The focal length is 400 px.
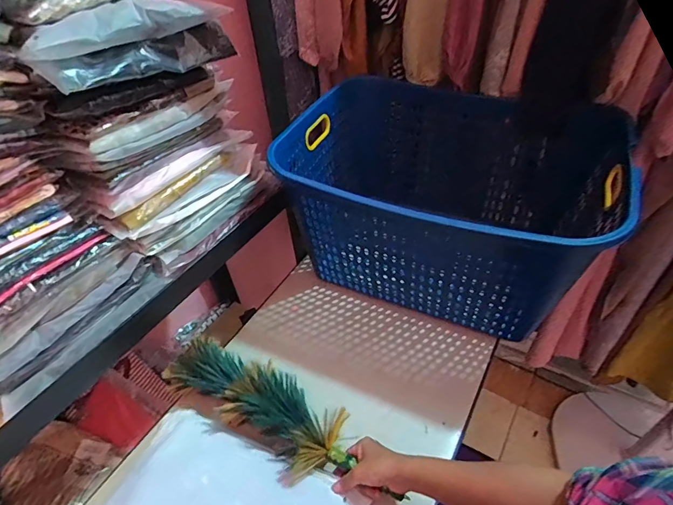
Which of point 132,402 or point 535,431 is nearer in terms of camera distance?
point 132,402

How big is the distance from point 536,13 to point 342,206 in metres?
0.448

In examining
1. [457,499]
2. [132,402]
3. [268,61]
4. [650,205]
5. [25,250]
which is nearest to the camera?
[457,499]

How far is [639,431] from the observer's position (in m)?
1.176

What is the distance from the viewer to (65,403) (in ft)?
3.266

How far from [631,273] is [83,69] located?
106.1 cm

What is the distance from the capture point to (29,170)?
1.819 ft

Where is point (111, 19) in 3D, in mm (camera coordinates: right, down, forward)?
(-273, -284, 493)

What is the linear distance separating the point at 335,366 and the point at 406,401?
0.464ft

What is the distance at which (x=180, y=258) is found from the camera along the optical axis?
2.245 feet

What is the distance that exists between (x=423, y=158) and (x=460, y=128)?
0.356 feet

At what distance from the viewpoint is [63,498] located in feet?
2.832

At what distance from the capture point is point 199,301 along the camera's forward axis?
4.397ft

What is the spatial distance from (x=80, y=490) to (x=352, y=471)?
70.4 cm

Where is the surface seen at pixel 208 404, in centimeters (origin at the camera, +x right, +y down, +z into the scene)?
(-21.3, 25.2, 67.2)

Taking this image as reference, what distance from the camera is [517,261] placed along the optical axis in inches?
21.72

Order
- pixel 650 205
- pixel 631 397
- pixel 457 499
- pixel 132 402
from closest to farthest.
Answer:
1. pixel 457 499
2. pixel 650 205
3. pixel 132 402
4. pixel 631 397

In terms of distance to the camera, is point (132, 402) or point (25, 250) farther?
point (132, 402)

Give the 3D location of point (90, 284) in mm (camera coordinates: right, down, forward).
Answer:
(-368, 47, 606)

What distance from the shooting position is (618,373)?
3.543ft

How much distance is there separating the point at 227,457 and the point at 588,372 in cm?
103.0

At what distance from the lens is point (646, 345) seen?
3.245 feet

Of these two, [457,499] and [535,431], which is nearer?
[457,499]
